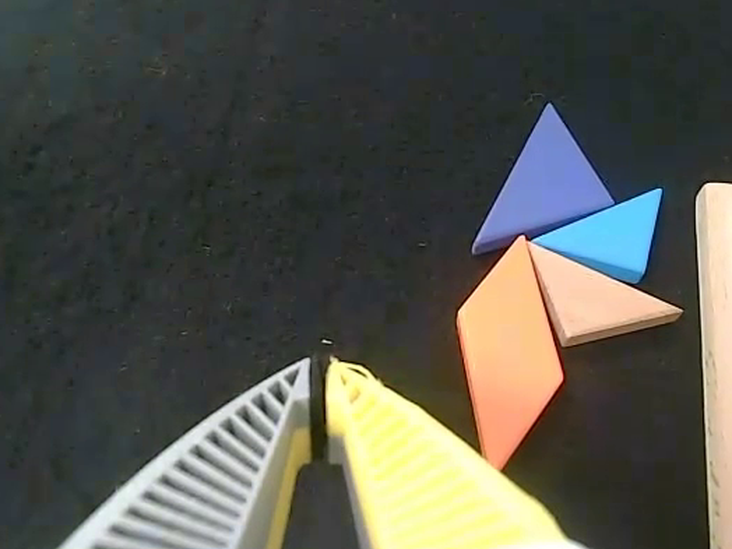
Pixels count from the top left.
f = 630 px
Operator: Which one is farther, camera-wise: the surface at (215,303) or the surface at (169,148)? Use a full sentence.
Robot: Between the surface at (215,303) and the surface at (169,148), the more distant from the lens is the surface at (169,148).
Operator: From where the camera is, is the surface at (44,39) the more distant one compared to the purple triangle located at (549,183)?
Robot: Yes
Operator: Tell me the distance from the camera to the surface at (574,264). Use a full sentence.
Robot: Looking through the camera, the surface at (574,264) is about 18.7 cm away.
Operator: Note to self: check how much farther the surface at (178,66) is from the camera than the surface at (703,294). Use a full sentence.
Robot: Along the depth axis, the surface at (178,66) lies beyond the surface at (703,294) by 6.5 cm.
Operator: Tell me the distance between the purple triangle located at (549,183) and the surface at (44,39). Use a full sentence.
Robot: The 3D distance between the purple triangle located at (549,183) and the surface at (44,39) comes to 21.6 cm.
Operator: Can you tell if the surface at (587,102) is more than 50 cm away from the camera?
Robot: No
